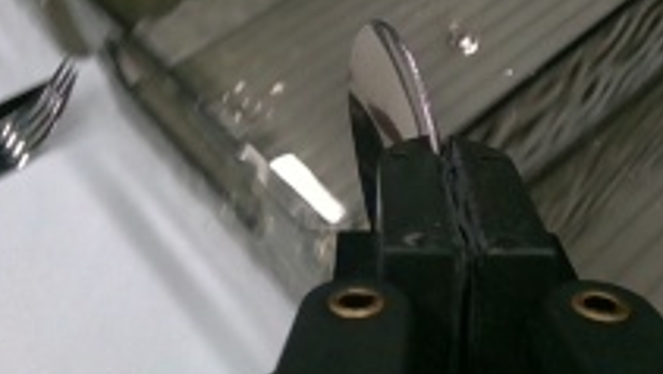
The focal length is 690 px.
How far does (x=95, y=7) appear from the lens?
209 mm

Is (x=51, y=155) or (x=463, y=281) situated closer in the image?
(x=463, y=281)

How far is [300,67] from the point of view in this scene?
0.290m

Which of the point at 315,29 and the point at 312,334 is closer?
the point at 312,334

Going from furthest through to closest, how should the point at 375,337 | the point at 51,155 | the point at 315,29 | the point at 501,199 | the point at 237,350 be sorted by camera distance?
the point at 315,29 → the point at 51,155 → the point at 237,350 → the point at 501,199 → the point at 375,337

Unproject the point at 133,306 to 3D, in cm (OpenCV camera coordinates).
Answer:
(-6.5, 3.9, 23.3)

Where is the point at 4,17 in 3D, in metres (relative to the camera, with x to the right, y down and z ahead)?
(-0.153, -0.080, 0.325)

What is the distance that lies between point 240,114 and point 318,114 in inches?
1.26

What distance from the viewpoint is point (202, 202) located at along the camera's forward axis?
0.834 feet

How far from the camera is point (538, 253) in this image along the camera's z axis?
7.5 cm

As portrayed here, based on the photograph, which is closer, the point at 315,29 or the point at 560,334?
the point at 560,334

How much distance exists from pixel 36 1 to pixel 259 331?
169mm

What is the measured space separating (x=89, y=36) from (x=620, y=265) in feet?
0.653

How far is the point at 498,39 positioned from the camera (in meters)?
0.291

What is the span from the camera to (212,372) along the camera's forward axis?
0.715 feet

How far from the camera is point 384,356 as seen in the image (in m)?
0.063

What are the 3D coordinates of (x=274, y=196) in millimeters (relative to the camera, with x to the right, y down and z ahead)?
(-14, 2, 169)

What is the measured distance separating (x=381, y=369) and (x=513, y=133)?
0.447ft

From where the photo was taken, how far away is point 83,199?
26.0 cm

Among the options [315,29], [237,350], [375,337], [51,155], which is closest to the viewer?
[375,337]

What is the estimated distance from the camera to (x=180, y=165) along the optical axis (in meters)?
0.245

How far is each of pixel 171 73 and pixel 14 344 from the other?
0.358 ft
